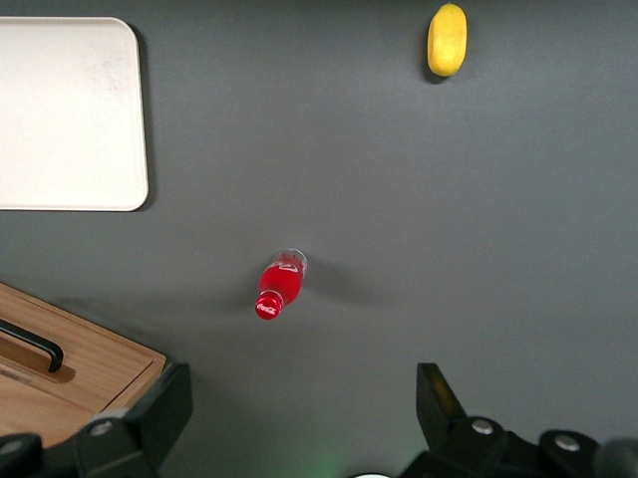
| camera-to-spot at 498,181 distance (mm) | 559 |
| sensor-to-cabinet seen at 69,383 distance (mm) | 490 |
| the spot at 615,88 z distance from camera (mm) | 524 |
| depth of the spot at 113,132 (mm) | 565 |
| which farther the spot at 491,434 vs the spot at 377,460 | spot at 377,460 |
